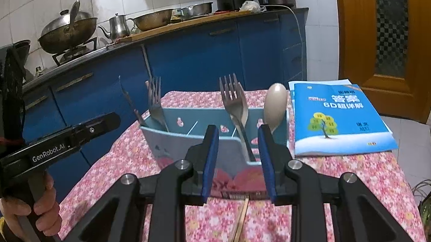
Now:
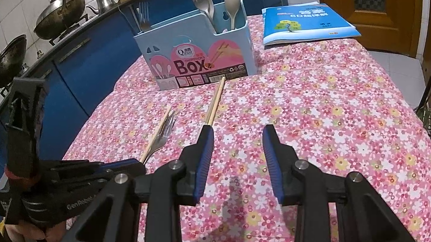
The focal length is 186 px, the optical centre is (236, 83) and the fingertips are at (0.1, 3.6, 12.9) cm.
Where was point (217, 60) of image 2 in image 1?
[244, 185]
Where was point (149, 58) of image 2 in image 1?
[157, 155]
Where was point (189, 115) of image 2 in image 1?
out of view
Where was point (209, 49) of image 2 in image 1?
[237, 174]
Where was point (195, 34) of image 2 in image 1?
[223, 158]
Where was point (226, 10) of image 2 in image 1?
[265, 120]
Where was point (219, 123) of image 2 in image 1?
out of view
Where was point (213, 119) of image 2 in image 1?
out of view
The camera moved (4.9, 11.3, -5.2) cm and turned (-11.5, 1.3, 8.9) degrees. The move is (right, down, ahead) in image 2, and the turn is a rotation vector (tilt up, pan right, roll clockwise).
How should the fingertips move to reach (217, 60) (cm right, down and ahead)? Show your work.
In image 1: (244, 185)
Lens distortion: too large to triangulate
Depth by eye ≈ 27.6 cm
Right of the camera = (x − centre x) × depth / focal length = (217 − 236) × 27.6 / 186 = -2.8 cm
Down from the camera = (y − centre y) × depth / focal length = (60 − 83) × 27.6 / 186 = -3.4 cm
Offset = (right, down, depth) − fingertips = (-2.8, -3.4, 27.6) − (0.1, 3.6, 12.9) = (-2.9, -7.0, 14.7) cm
Is that point where the fingertips would close? no
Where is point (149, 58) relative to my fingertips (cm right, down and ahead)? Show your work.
In image 1: (157, 155)
Lens distortion: too large to triangulate
Depth by eye ≈ 29.6 cm
Right of the camera ≈ -15.3 cm
Down from the camera ≈ -4.4 cm
Offset = (right, down, depth) − fingertips = (-15.3, -4.4, 29.6) − (0.1, 3.6, 12.9) = (-15.4, -8.0, 16.7) cm
Is that point where the fingertips would close? no
